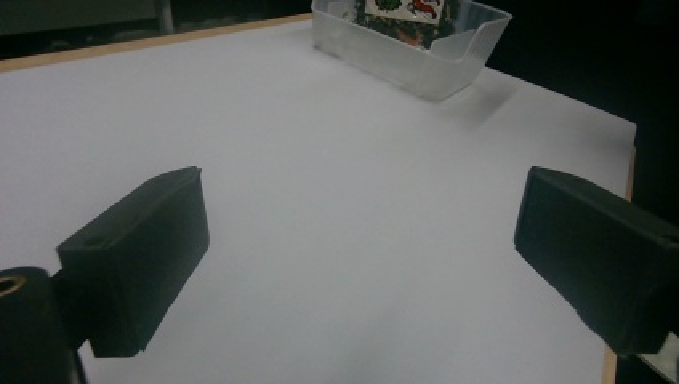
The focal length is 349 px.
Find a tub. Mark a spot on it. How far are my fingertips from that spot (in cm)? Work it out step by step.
Where the fingertips would meet: at (355, 177), depth ~ 10.8 cm
Tub: at (415, 61), depth ~ 40.3 cm
Forward = object depth - fingertip depth = 40.3 - 10.8 = 29.5 cm
Right of the fingertips ~ 8.3 cm
Down from the fingertips ~ -14.7 cm
Straight-line distance = sqrt(forward**2 + right**2 + down**2) = sqrt(29.5**2 + 8.3**2 + (-14.7)**2) = 34.0 cm
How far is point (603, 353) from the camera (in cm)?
20.2
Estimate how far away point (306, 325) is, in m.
0.184
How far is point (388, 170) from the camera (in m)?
0.301
